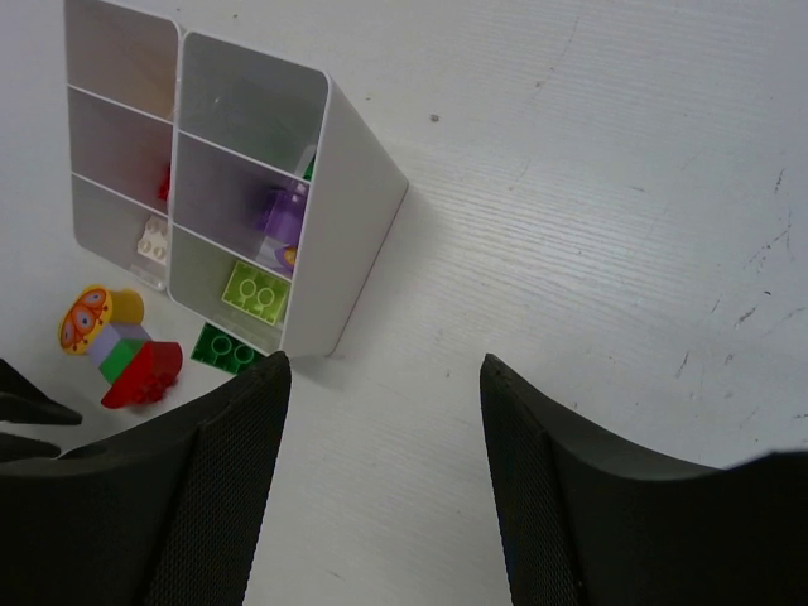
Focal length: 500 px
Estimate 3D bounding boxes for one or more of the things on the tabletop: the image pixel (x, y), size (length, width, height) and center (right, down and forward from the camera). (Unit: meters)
1. yellow toy block: [96, 307], [0.067, 0.038, 0.032], [-0.244, 0.013, 0.402] m

